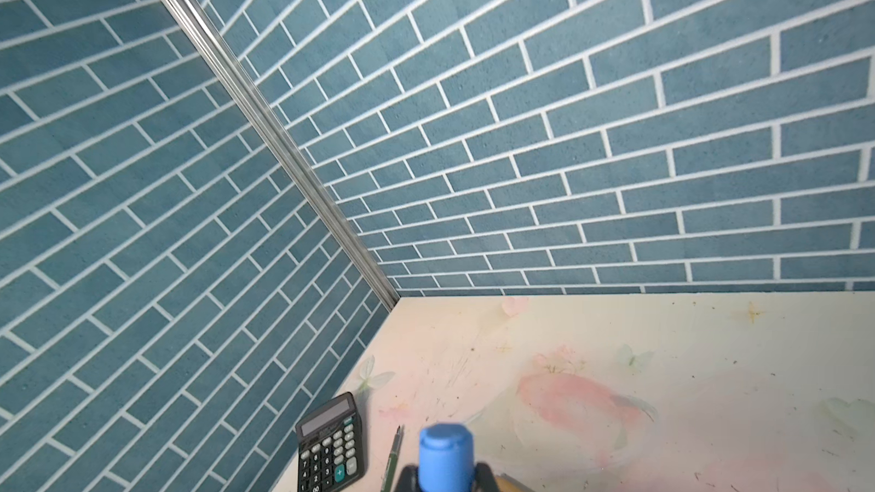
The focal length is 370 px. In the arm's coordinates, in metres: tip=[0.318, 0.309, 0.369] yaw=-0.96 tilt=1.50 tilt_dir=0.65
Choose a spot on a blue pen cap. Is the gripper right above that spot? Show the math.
Blue pen cap: at (445, 444)
Spot straight below the gripper: below the picture
Error right in the picture ≈ 0.011 m
Error up in the picture ≈ -0.004 m
Picture right, in the arm's axes = (cos(yaw), sin(yaw)) = (cos(-0.96), sin(-0.96)) = (0.574, -0.819)
Picture up, in the arm's axes = (-sin(yaw), cos(yaw)) = (0.819, 0.574)
Move = error right · picture right + error up · picture up = 0.011 · (0.574, -0.819) + (-0.004) · (0.819, 0.574) = (0.003, -0.011) m
Goal = tip + move = (0.318, 0.309) + (0.003, -0.011) = (0.321, 0.298) m
Distance to move = √(0.003² + (-0.011)²) = 0.011 m
Lined up (within 0.02 m)? 0.011 < 0.02, so yes
